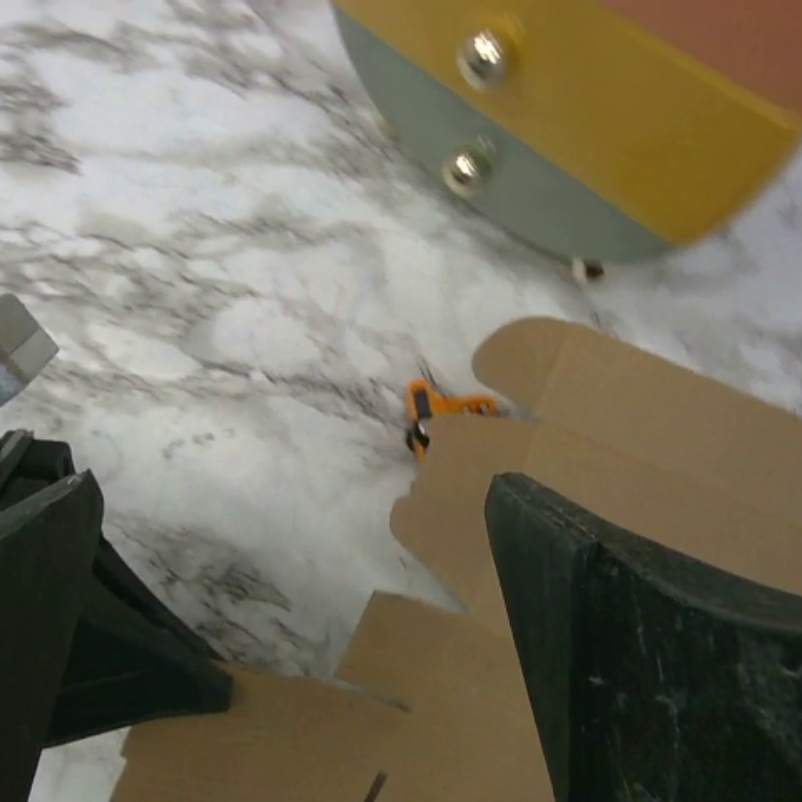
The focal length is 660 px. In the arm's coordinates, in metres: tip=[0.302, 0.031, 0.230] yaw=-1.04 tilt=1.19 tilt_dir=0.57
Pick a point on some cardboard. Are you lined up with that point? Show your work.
Cardboard: pixel (695, 466)
Where the gripper would land if lowered straight down: (338, 557)
Gap right in the picture ≈ 0.157 m
Gap up in the picture ≈ 0.028 m
Picture right, in the arm's axes = (cos(yaw), sin(yaw)) = (cos(-1.04), sin(-1.04)) = (0.506, -0.862)
Picture up, in the arm's axes = (-sin(yaw), cos(yaw)) = (0.862, 0.506)
Move = gap right × picture right + gap up × picture up = 0.157 × (0.506, -0.862) + 0.028 × (0.862, 0.506) = (0.104, -0.121) m
Target = tip + move = (0.302, 0.031) + (0.104, -0.121) = (0.406, -0.090) m
Distance to move = √(0.104² + (-0.121)²) = 0.160 m
Lined up (within 0.02 m)? 0.160 ≥ 0.02, so no
